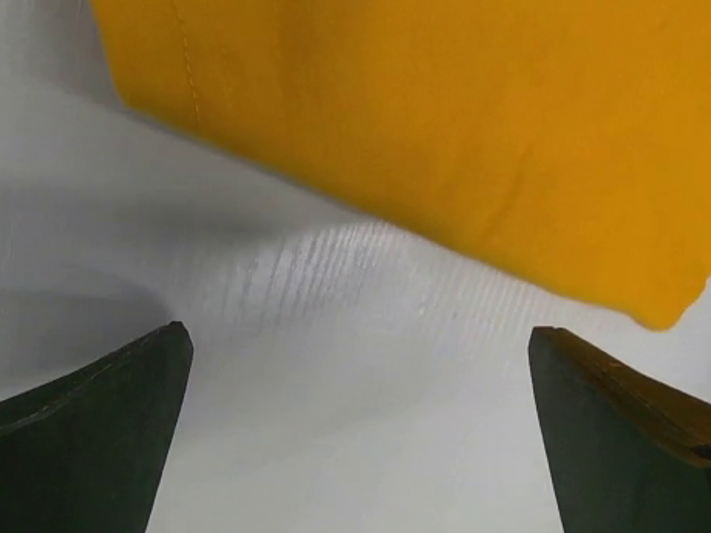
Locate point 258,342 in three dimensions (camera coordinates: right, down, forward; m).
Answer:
(-0.026, 0.021, 0.166)

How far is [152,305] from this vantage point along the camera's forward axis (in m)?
0.15

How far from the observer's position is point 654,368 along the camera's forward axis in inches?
10.39

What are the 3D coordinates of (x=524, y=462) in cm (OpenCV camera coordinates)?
(7.1, 8.2, 24.9)

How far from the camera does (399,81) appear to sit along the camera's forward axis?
0.15m

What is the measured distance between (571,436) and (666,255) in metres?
0.14

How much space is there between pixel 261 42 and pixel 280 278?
0.06 m

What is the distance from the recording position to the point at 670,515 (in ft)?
0.25

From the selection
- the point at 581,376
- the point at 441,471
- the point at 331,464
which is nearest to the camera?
the point at 581,376

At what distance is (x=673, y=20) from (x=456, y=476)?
176 mm

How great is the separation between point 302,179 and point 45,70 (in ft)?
0.19

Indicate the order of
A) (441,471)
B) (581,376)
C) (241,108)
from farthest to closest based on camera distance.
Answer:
(441,471) → (241,108) → (581,376)

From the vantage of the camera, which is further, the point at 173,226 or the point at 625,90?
the point at 625,90

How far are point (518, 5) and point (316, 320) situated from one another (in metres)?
0.10

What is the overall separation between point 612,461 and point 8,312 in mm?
126

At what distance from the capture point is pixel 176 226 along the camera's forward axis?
14.3 centimetres

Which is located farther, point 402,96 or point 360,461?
point 360,461

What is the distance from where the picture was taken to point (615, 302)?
0.749 feet

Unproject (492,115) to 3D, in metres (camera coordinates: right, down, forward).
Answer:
(0.038, -0.043, 0.168)

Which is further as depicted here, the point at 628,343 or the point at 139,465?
the point at 628,343

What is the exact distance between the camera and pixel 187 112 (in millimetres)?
133

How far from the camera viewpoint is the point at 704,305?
0.26 meters

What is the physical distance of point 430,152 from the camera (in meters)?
0.16
